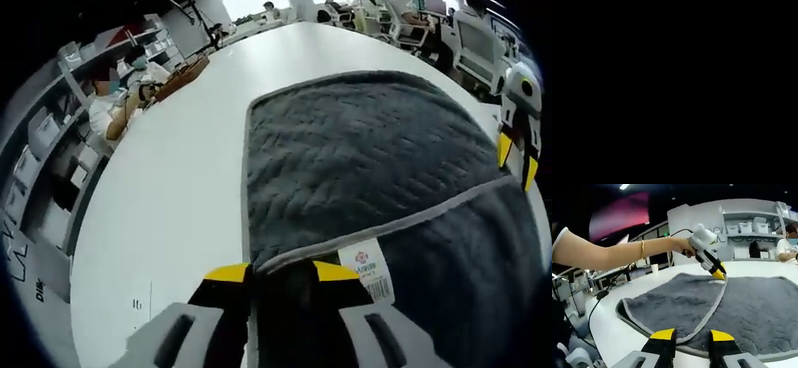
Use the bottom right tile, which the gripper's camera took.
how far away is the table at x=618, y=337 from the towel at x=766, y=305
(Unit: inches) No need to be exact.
Approximately 11 inches.
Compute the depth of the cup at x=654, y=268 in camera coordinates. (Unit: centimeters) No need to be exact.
Roughly 98 centimeters from the viewpoint.
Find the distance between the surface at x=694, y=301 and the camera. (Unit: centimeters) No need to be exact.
19 centimeters from the camera.
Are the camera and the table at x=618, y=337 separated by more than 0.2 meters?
no
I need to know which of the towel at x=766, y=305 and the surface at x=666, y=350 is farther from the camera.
The towel at x=766, y=305 is further.
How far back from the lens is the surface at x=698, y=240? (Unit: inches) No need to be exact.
Estimated at 11 inches.
